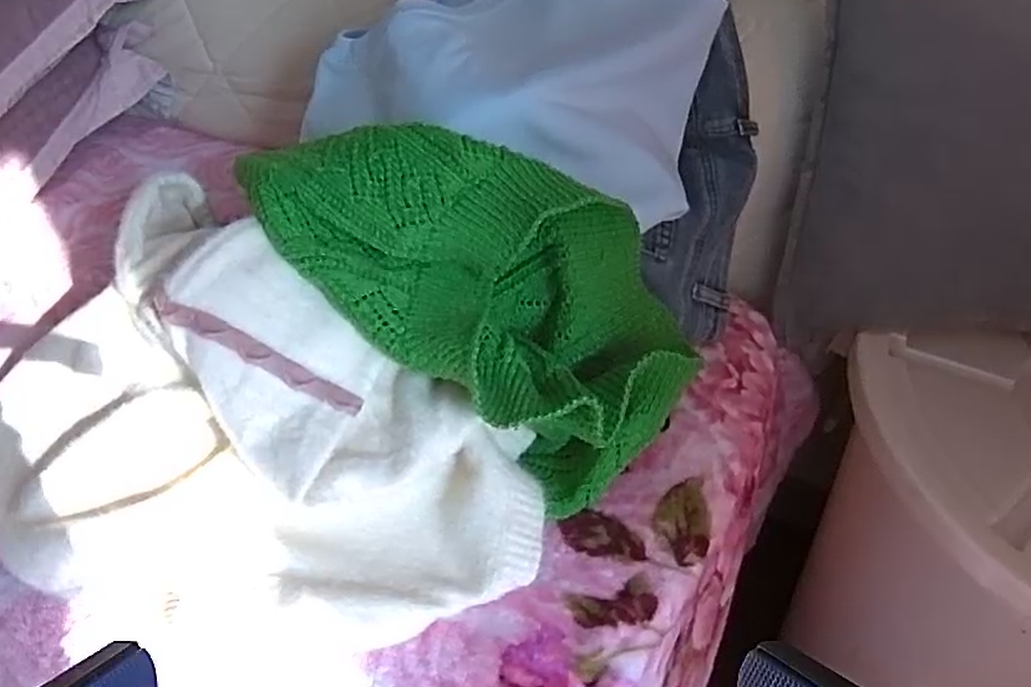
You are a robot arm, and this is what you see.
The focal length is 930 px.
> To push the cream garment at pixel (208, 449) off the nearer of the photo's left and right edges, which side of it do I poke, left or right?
right
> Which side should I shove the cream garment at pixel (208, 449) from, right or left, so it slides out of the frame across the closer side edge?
right
